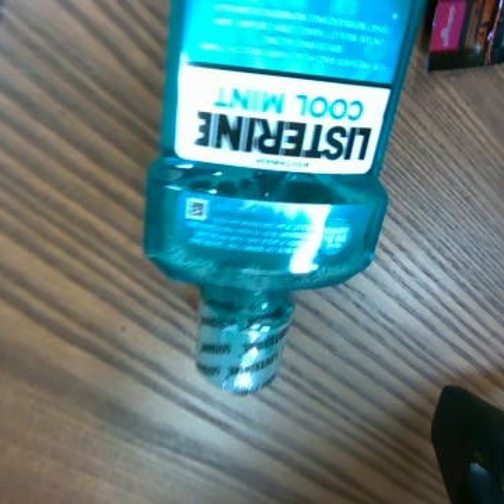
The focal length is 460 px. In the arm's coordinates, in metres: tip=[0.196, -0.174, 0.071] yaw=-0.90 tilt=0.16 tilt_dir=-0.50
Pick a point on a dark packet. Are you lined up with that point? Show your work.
Dark packet: at (489, 32)
Going straight down, the gripper lands at: (172, 257)
Error right in the picture: about 0.106 m
Error up in the picture: about 0.079 m
Picture right, in the arm's axes = (cos(yaw), sin(yaw)) = (cos(-0.90), sin(-0.90)) = (0.622, -0.783)
Picture up, in the arm's axes = (-sin(yaw), cos(yaw)) = (0.783, 0.622)
Move = error right * picture right + error up * picture up = 0.106 * (0.622, -0.783) + 0.079 * (0.783, 0.622) = (0.128, -0.034) m
Target = tip + move = (0.196, -0.174) + (0.128, -0.034) = (0.324, -0.208) m
Distance to move = sqrt(0.128^2 + (-0.034)^2) = 0.132 m
Lined up (within 0.02 m)? 0.132 >= 0.02, so no
